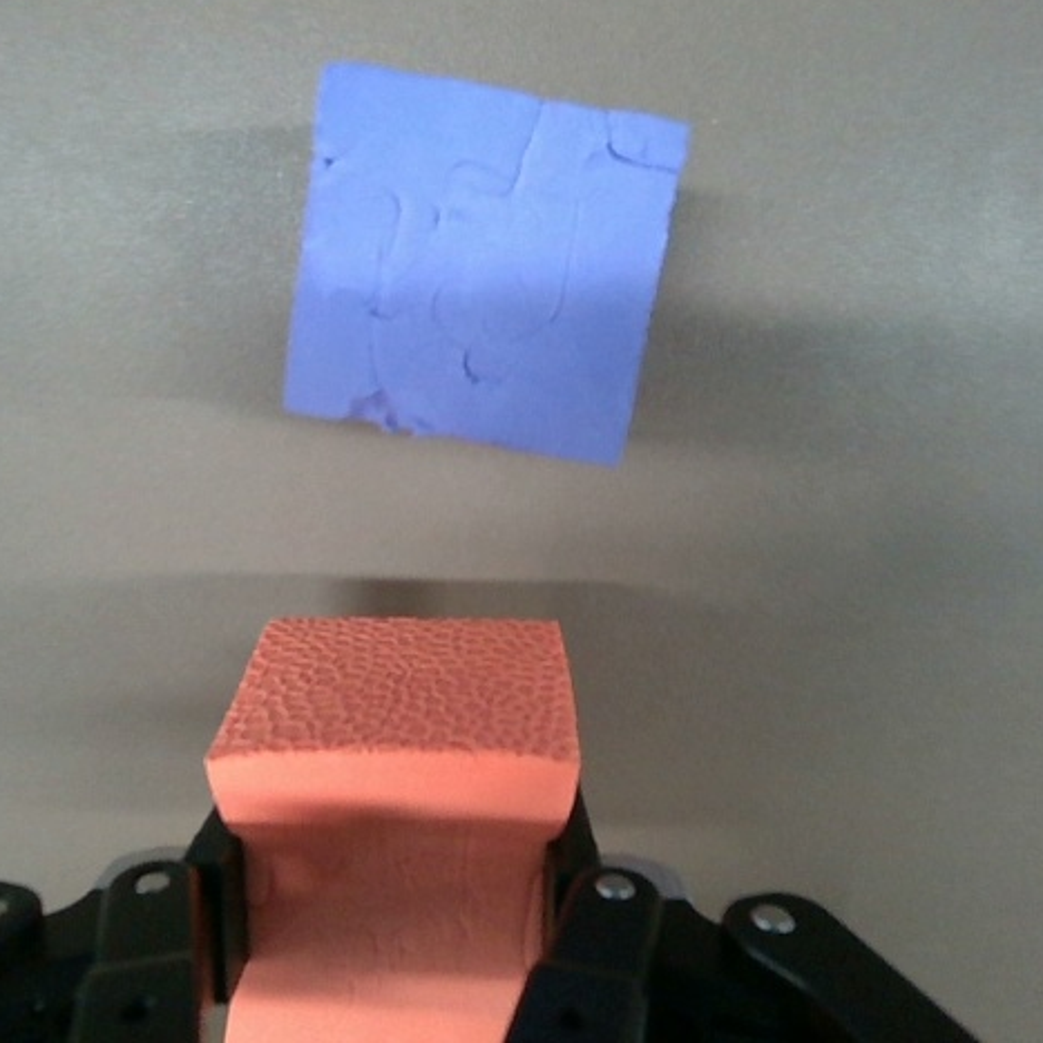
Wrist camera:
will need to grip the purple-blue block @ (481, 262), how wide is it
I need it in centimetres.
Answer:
6.0cm
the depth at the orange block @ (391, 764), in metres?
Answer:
0.132m
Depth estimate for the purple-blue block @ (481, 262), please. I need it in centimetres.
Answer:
14.6cm
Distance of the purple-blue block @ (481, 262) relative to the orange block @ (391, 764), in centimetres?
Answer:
8.3cm
